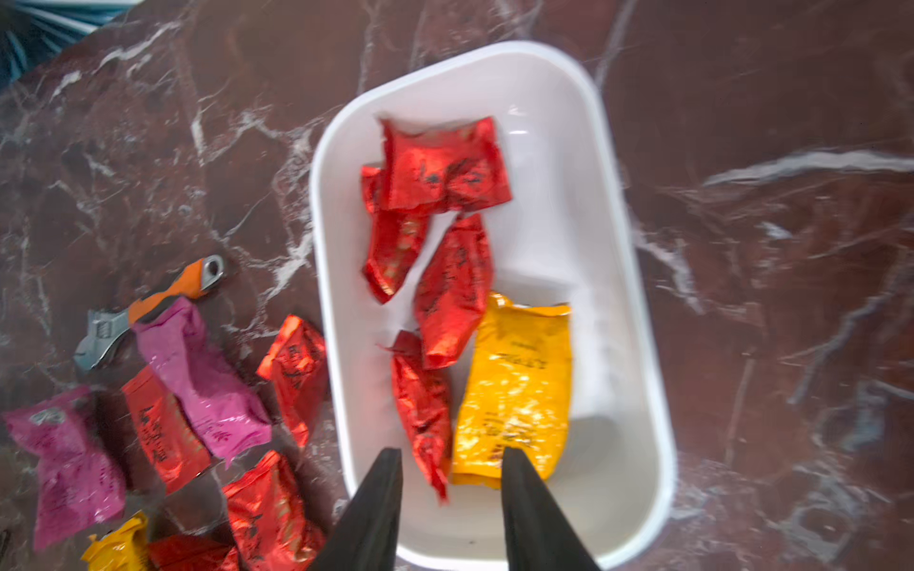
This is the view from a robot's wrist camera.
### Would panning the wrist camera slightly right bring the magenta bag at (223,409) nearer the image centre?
No.

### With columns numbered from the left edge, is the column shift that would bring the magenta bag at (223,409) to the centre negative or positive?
Positive.

